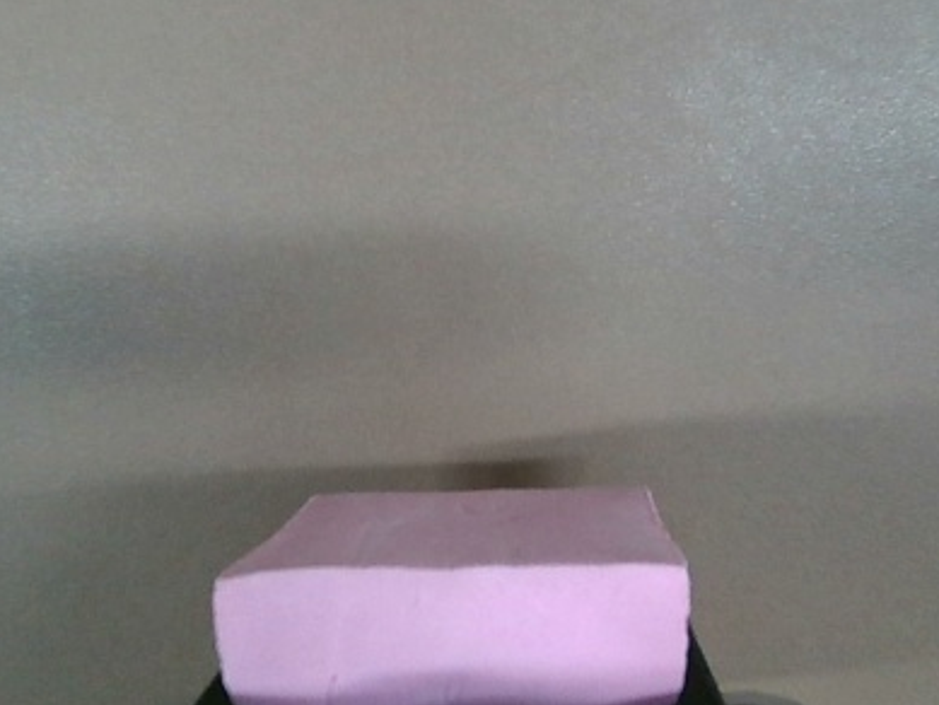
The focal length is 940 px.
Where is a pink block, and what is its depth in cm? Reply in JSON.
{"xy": [452, 665], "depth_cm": 11.8}
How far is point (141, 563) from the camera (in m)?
0.214
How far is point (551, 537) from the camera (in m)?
0.135
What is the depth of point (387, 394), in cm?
21.2
